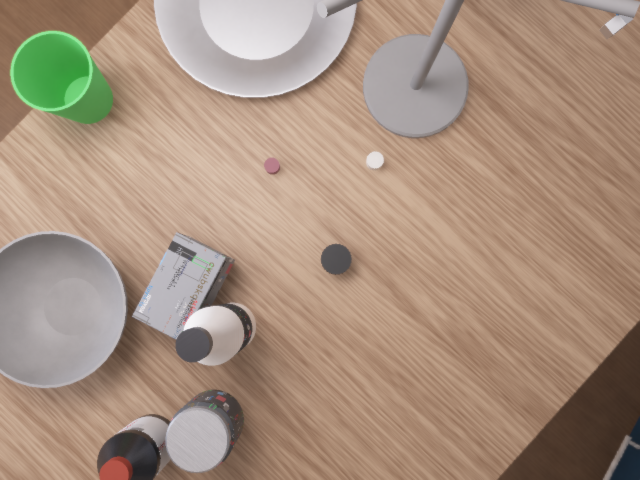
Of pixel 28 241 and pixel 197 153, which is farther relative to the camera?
pixel 197 153

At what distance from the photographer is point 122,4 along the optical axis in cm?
146.0

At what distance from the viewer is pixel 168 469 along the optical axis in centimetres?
75.2

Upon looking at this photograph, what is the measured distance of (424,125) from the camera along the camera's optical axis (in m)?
0.766

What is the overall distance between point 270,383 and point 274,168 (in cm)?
26.9

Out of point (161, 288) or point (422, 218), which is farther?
point (422, 218)

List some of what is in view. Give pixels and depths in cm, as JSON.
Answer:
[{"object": "box", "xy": [182, 284], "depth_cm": 69.4}, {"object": "cap", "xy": [336, 259], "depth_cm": 74.0}]

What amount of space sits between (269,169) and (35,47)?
0.301 metres

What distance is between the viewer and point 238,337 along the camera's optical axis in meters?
0.621

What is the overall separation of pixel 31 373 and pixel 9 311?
8.5cm

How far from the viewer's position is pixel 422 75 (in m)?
0.715

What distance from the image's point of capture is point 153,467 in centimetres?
65.7

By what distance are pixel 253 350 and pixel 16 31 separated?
114.2 centimetres

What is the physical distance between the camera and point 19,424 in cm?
75.8

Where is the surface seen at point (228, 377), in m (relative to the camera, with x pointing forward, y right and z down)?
(0.760, -0.114, 0.172)

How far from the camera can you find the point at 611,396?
138.5cm

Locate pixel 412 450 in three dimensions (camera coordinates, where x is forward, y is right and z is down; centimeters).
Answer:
(75.2, 11.4, 26.0)

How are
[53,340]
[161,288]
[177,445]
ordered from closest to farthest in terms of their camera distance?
[177,445], [161,288], [53,340]
